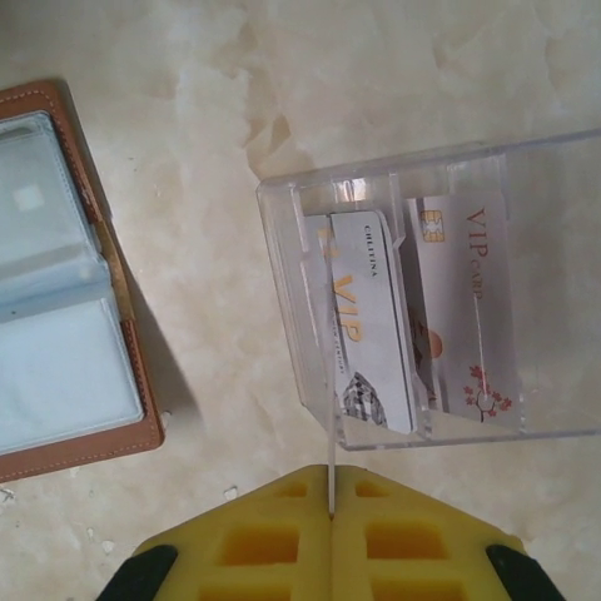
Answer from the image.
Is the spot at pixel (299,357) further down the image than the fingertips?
no

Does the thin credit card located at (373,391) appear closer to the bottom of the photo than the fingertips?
no

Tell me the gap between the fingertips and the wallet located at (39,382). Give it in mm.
174 millimeters

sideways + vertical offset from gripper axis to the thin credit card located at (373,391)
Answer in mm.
17 millimeters to the right / 41 millimeters down

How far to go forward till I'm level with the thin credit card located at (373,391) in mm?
90 millimeters

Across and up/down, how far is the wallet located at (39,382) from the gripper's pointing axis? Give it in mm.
127 millimeters to the left / 50 millimeters down

